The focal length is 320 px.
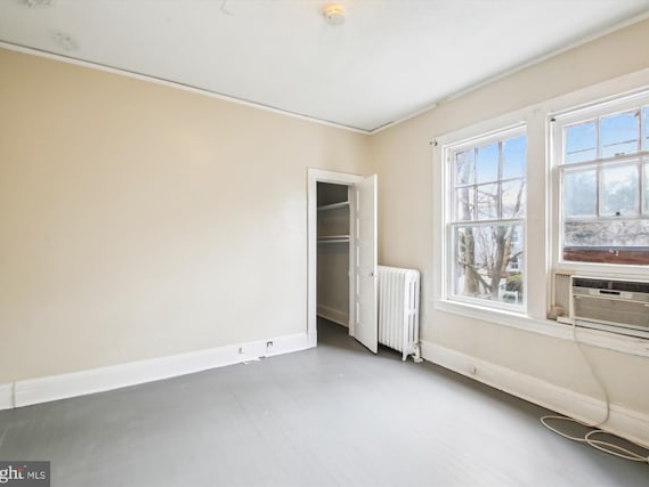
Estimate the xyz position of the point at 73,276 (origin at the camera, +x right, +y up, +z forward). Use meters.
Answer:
(-2.07, -0.27, 2.70)

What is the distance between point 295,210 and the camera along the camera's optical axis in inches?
149

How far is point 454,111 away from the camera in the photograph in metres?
3.20

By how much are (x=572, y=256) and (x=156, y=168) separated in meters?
3.61

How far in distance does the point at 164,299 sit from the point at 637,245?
3.77 m

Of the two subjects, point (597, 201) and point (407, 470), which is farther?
point (597, 201)

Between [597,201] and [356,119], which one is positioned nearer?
[597,201]

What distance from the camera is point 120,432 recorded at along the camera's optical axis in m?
2.17

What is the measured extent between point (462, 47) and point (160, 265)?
124 inches

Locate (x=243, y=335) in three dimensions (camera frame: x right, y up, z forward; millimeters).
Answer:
(-864, -991, 3445)

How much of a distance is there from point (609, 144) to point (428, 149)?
5.27ft

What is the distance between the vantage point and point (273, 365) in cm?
332

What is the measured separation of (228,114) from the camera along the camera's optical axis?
3363mm

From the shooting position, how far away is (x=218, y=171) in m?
3.31

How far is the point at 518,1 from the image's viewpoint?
6.22 feet

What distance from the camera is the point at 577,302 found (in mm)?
2251

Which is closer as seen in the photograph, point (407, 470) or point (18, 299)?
point (407, 470)

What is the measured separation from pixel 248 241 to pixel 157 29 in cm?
194

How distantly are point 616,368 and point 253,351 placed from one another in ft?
10.2

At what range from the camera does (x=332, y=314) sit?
5237 millimetres

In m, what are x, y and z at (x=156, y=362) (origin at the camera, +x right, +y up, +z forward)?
(-1.55, -1.10, 3.00)

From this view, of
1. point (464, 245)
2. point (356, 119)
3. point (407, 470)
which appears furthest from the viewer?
point (356, 119)

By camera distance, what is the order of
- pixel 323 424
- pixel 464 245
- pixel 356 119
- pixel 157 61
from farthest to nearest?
pixel 356 119
pixel 464 245
pixel 157 61
pixel 323 424
